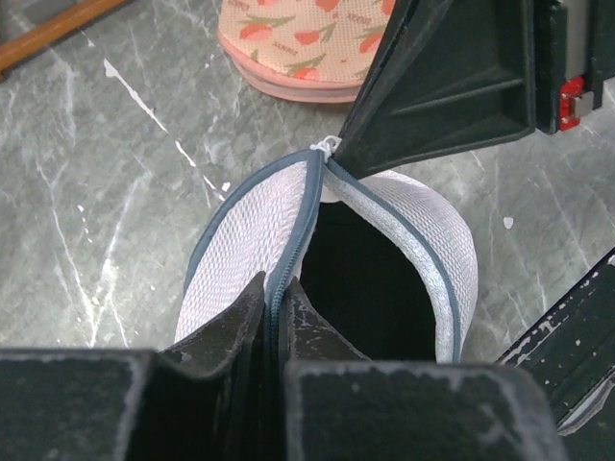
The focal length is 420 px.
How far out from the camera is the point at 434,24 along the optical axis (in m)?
0.141

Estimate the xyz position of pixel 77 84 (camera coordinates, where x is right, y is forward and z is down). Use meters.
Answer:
(-0.216, 0.381, -0.138)

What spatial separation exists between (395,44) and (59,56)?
1.198 ft

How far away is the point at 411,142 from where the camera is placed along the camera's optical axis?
175 mm

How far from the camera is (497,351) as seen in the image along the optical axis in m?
0.333

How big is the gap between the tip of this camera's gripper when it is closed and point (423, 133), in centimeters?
8.6

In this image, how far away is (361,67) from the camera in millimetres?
344

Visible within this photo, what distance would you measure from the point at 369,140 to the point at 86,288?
28.3cm

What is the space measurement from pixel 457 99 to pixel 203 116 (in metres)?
0.269

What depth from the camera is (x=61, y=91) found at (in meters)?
0.379

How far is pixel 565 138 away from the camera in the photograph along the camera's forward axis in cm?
37.3

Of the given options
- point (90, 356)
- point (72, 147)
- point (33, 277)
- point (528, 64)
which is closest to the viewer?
point (90, 356)

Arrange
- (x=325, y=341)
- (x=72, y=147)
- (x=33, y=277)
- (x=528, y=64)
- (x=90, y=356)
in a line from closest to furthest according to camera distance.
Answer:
(x=90, y=356), (x=325, y=341), (x=528, y=64), (x=33, y=277), (x=72, y=147)

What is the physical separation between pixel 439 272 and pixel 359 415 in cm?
15.0

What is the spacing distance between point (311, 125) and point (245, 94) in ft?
0.224

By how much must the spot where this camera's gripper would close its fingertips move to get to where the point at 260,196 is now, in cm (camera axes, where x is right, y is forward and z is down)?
(-1.1, 4.2, -3.4)

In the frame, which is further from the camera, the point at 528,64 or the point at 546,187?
the point at 546,187

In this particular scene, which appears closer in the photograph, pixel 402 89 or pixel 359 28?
pixel 402 89

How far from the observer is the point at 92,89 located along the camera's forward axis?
1.247 feet

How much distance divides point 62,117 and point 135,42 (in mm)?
98

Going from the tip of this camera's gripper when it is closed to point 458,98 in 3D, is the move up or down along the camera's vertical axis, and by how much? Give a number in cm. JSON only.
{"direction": "up", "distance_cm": 6.9}

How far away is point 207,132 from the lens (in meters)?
0.371

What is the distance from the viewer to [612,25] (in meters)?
0.134

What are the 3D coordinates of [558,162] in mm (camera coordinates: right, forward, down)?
(220, 368, -59)

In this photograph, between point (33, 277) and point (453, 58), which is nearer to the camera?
point (453, 58)

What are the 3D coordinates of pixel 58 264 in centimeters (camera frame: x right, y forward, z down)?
(-21.2, 34.4, 2.9)

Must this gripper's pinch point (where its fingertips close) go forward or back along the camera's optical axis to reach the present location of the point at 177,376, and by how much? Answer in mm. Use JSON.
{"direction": "back", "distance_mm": 112}
